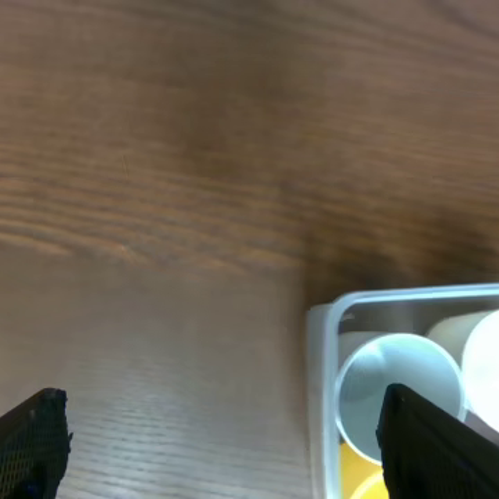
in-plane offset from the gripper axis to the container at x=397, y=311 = right by 13.6 cm / down by 11.7 cm
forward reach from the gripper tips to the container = 21.1 cm
